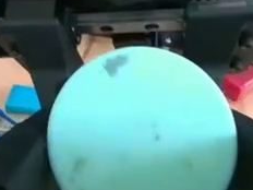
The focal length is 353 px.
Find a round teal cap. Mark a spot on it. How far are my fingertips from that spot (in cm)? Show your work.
Where the fingertips would meet: at (139, 114), depth ~ 10.9 cm
Round teal cap: at (142, 143), depth ~ 7.8 cm
Forward = object depth - fingertip depth = 7.8 - 10.9 = -3.1 cm
Right of the fingertips ~ -0.2 cm
Down from the fingertips ~ 0.1 cm
Total distance = sqrt(forward**2 + right**2 + down**2) = sqrt((-3.1)**2 + (-0.2)**2 + 0.1**2) = 3.1 cm
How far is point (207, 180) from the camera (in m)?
0.077
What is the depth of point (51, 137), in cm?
8.0
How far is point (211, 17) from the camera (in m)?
0.126
